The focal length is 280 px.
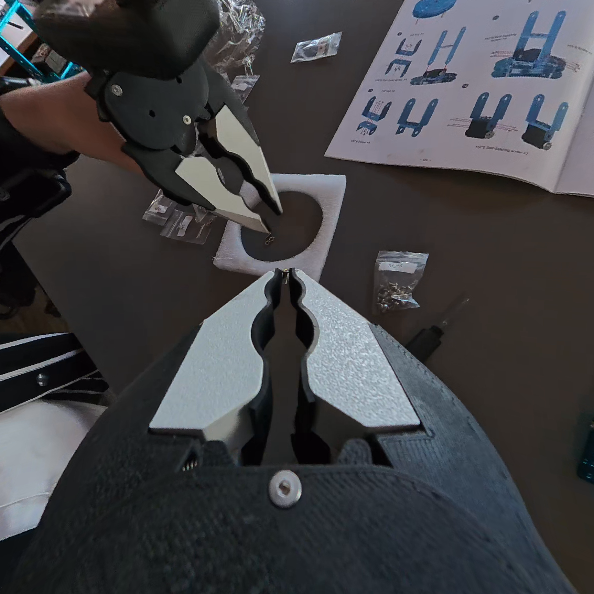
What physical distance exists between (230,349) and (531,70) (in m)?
0.357

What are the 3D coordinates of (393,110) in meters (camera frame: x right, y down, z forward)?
(0.102, -0.197, 0.297)

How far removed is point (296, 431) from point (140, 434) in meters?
0.187

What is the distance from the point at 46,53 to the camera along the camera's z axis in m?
0.378

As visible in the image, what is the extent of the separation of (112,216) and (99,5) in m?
0.326

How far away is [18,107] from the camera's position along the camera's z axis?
0.199 m

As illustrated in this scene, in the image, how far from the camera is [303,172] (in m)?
0.309

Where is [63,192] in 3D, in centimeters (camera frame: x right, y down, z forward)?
(-22.5, -10.0, 26.0)

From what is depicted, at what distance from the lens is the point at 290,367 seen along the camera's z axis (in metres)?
0.246

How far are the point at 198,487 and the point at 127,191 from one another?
1.477 feet

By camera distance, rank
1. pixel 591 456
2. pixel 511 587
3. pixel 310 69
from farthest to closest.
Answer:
pixel 310 69, pixel 591 456, pixel 511 587

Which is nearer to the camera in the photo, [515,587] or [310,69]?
[515,587]

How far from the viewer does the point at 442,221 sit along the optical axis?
24.8cm

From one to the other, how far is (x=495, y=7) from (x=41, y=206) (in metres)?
0.493

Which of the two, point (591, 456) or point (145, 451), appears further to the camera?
point (591, 456)

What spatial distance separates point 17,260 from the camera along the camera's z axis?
4.649ft

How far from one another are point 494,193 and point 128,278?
1.300 feet

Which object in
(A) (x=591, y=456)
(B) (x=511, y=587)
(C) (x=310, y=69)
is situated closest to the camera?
(B) (x=511, y=587)

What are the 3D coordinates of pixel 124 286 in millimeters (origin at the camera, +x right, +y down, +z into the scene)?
(-213, -12, 336)

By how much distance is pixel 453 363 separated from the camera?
0.696 feet

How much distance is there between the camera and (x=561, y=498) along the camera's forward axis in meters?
0.174

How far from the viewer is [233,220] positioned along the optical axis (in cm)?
24.5
